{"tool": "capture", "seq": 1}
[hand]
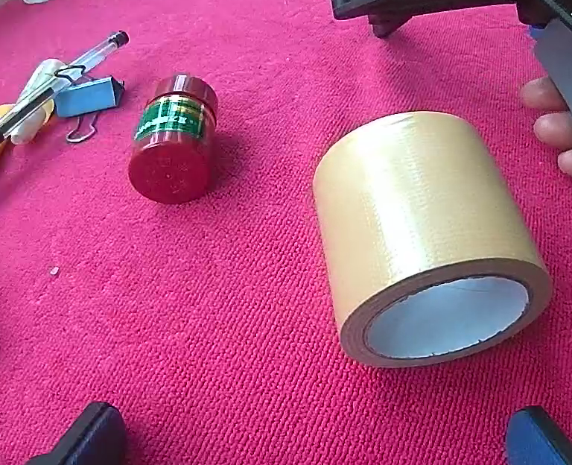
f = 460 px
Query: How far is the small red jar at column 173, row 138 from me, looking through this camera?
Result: 14.3 cm, roughly.
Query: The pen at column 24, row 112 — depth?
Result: I'd estimate 18.1 cm.
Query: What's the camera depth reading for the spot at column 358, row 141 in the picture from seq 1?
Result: Its depth is about 10.8 cm.
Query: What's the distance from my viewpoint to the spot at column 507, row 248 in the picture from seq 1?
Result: 8.3 cm.
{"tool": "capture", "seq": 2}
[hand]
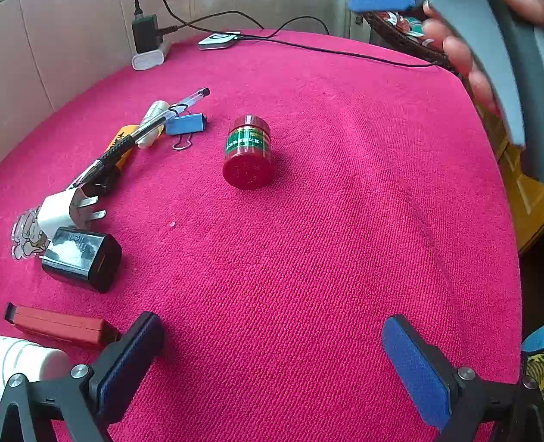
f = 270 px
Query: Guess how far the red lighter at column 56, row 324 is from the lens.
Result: 8.8 cm or so.
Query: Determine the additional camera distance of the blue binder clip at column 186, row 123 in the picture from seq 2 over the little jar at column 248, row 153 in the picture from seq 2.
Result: By about 5.5 cm.
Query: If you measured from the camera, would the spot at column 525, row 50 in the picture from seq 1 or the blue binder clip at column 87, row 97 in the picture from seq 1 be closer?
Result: The blue binder clip at column 87, row 97 in the picture from seq 1, it seems.
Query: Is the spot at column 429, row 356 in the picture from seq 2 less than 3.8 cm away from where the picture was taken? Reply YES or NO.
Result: NO
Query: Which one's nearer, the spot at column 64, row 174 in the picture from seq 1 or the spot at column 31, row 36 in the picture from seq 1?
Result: The spot at column 64, row 174 in the picture from seq 1 is closer.
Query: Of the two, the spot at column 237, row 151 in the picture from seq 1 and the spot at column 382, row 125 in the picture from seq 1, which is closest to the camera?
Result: It looks like the spot at column 382, row 125 in the picture from seq 1 is nearer.
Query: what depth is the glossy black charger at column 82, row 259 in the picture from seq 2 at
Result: It's 10.6 cm away.
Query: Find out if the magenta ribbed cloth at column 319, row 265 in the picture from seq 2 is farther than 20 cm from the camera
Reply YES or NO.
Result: NO
